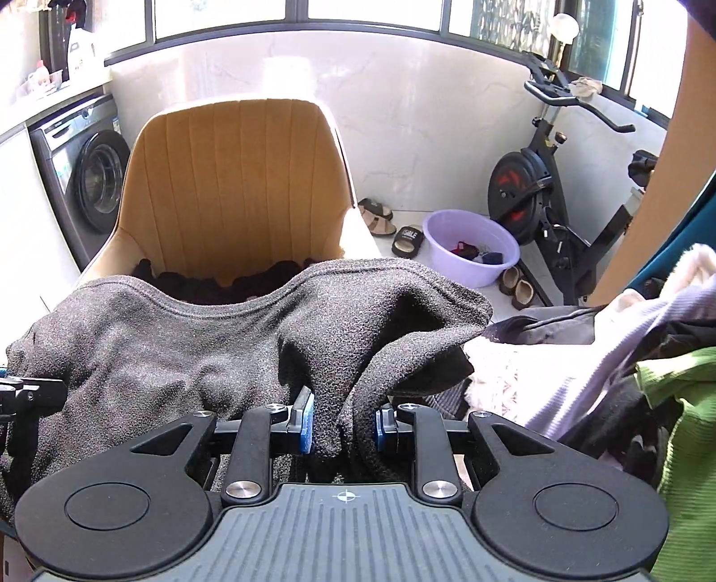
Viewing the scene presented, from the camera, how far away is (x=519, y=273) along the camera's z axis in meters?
1.288

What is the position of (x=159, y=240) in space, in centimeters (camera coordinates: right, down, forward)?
(-33.9, -14.0, 56.5)

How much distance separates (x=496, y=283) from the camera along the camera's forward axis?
1357 millimetres

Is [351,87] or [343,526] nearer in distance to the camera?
[343,526]

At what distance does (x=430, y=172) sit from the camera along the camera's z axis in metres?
1.632

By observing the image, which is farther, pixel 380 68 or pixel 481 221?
pixel 481 221

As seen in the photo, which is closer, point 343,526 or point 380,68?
point 343,526

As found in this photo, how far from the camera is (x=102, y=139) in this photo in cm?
100.0

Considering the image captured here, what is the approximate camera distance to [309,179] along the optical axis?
55.4cm

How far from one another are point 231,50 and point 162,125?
3.216 ft

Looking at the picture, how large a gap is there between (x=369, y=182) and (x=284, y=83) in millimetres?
680

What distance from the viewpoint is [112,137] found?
1066mm

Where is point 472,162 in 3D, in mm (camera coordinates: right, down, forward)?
(719, -818, 1583)

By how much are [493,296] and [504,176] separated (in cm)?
65.6

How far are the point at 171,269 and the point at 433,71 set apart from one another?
1447mm

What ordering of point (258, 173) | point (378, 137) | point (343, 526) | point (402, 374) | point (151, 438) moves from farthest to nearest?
1. point (378, 137)
2. point (258, 173)
3. point (402, 374)
4. point (151, 438)
5. point (343, 526)

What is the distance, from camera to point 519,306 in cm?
121.9

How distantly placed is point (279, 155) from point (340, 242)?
18.9 centimetres

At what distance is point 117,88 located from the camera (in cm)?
102.1

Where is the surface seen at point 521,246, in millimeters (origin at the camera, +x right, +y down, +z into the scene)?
(886, -329, 1444)

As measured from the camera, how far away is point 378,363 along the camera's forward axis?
0.398ft

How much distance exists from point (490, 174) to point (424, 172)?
0.399 meters

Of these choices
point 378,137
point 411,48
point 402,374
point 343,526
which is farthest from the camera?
point 378,137
